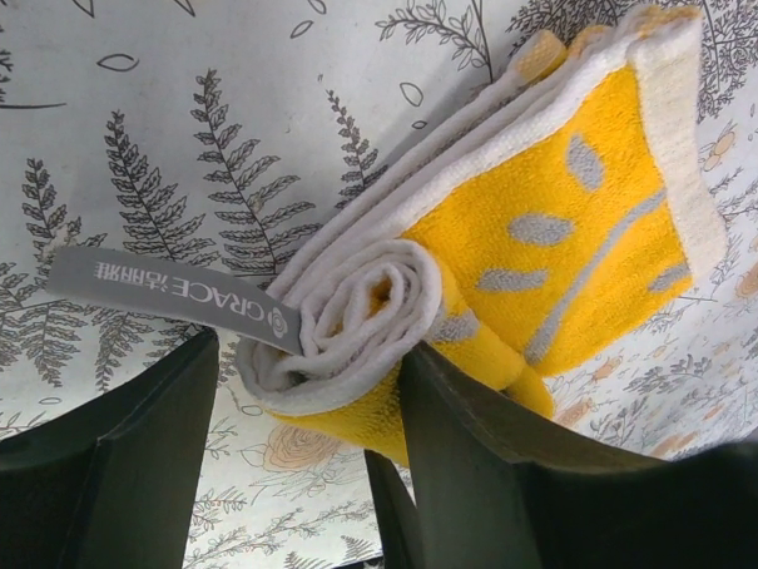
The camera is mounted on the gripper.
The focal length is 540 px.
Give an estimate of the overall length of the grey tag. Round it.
About 6 cm

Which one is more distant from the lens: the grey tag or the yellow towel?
The yellow towel

